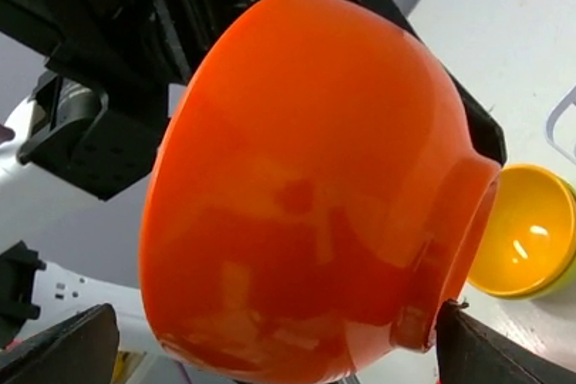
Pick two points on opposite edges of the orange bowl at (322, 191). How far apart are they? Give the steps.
True size ≈ 9.1 cm
Opposite edges: (252, 381), (383, 20)
Size in pixels = √((383 − 252)² + (381 − 20)²) = 384 px
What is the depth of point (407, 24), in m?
0.182
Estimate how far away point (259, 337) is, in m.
0.122
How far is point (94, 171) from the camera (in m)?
0.319
